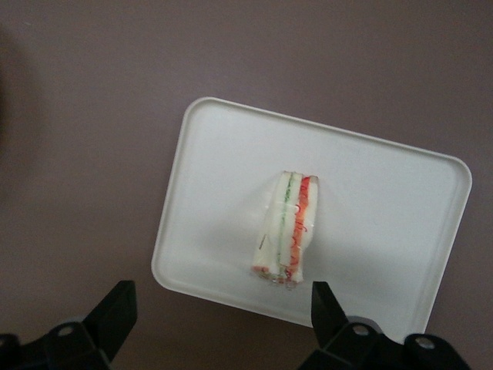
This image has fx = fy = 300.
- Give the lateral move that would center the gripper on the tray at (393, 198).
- right: 20.2 cm
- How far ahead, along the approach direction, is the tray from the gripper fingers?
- 22.6 cm
